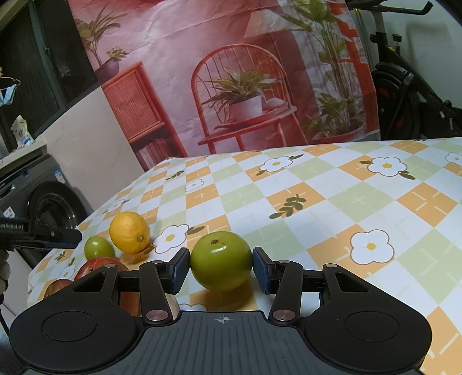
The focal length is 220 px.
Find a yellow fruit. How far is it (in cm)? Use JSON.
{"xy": [129, 229], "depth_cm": 25.3}
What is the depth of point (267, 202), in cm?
26.3
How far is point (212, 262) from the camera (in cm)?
13.1
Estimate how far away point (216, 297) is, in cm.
17.1
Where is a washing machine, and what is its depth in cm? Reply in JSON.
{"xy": [36, 189], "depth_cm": 85.8}
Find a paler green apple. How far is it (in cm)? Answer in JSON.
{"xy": [220, 262], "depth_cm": 13.0}
